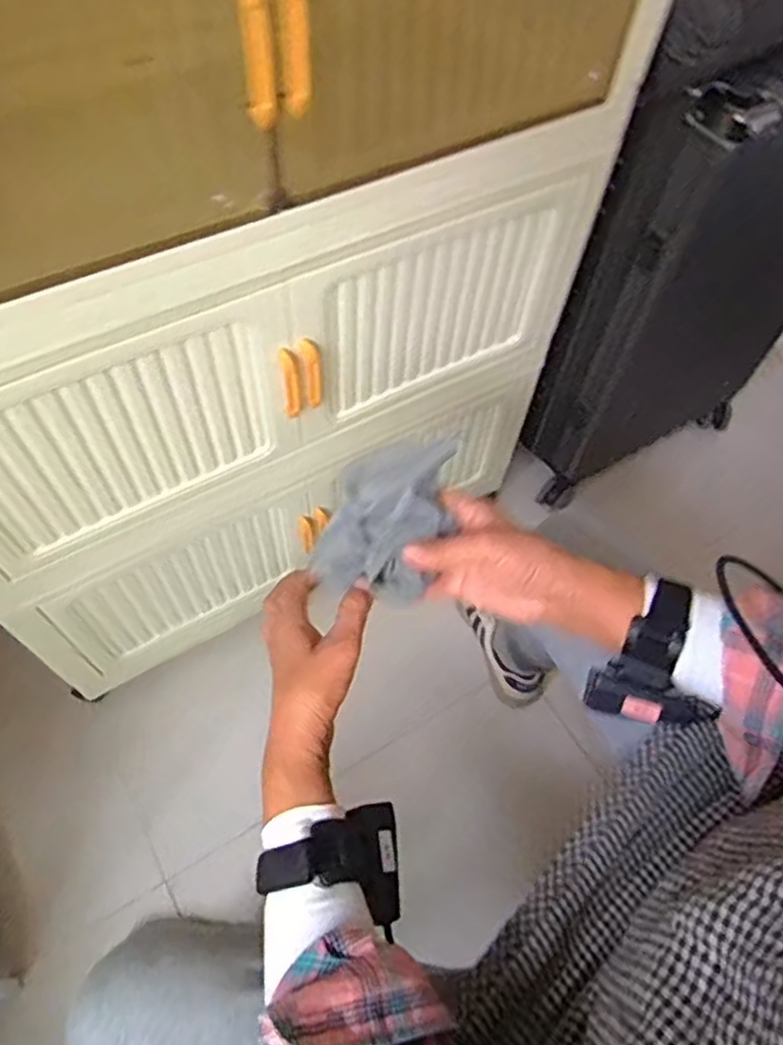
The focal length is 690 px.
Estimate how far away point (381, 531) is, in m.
0.468
